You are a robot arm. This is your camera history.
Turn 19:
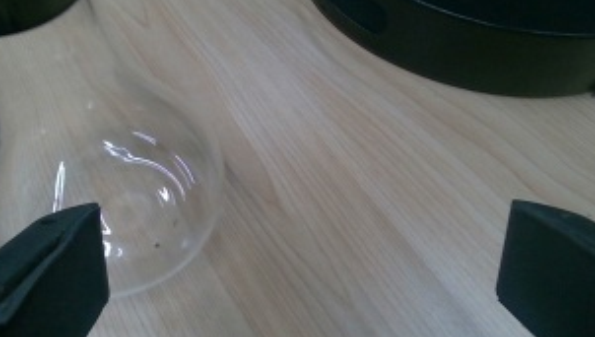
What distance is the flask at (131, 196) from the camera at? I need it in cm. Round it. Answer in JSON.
{"value_cm": 18}
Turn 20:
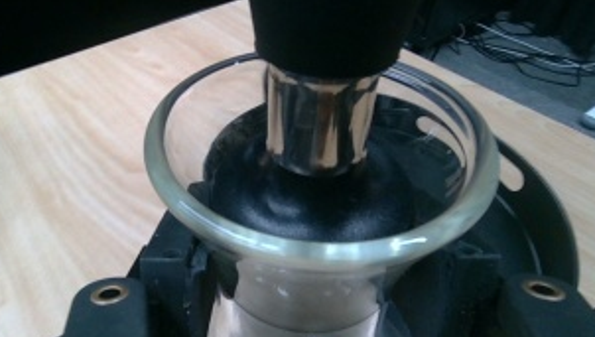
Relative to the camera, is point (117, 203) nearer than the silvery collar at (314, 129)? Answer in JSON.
{"value": false}
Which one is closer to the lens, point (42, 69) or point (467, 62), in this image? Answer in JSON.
{"value": "point (42, 69)"}
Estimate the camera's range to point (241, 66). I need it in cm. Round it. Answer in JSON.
{"value_cm": 9}
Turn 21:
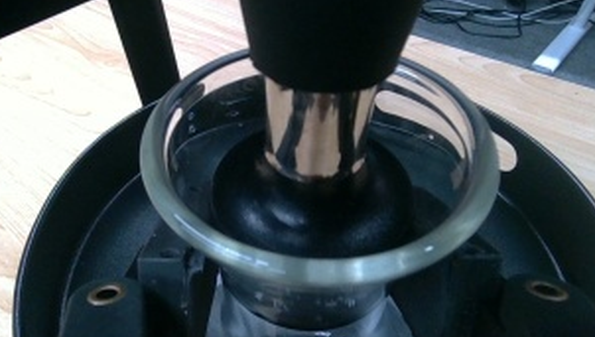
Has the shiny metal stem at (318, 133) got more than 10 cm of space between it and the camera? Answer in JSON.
{"value": false}
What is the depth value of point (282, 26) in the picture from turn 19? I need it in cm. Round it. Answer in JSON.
{"value_cm": 26}
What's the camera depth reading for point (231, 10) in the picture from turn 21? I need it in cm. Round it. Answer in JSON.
{"value_cm": 42}
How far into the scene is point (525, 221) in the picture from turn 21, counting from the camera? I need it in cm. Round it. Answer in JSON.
{"value_cm": 24}
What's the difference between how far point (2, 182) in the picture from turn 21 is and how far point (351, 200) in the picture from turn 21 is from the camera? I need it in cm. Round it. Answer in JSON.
{"value_cm": 18}
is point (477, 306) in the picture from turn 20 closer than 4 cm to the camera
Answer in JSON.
{"value": false}
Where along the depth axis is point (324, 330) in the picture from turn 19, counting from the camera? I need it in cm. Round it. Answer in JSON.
{"value_cm": 16}
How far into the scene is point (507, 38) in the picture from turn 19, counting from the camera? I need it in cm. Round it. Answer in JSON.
{"value_cm": 21}
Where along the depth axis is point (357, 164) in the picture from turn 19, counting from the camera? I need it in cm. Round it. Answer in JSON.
{"value_cm": 21}
